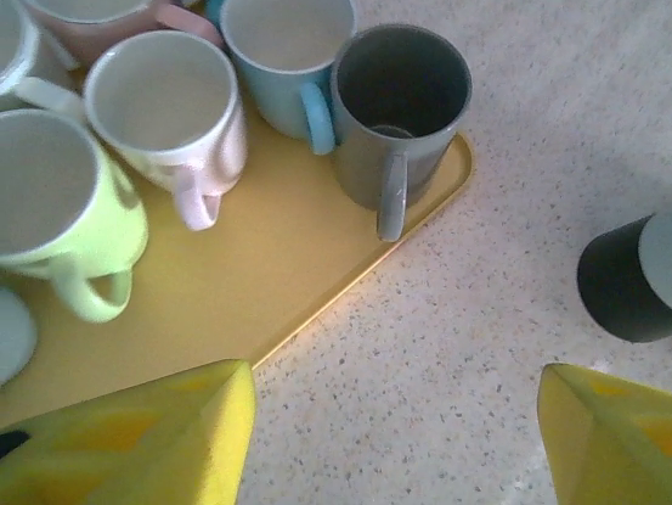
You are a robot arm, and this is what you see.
Where's the blue mug at [287, 18] relative to you, gripper frame, all three ways? Tell me briefly.
=> 71 mm left, 46 mm up and 259 mm forward from the fingertips.
How far should the hand move laterally to line up with the yellow tray at [222, 292]? Tell me briefly.
=> Should be 120 mm left.
In the direction the gripper is pointing, how far off is the yellow tray at [222, 292]? Tell me briefly.
=> 197 mm or so.
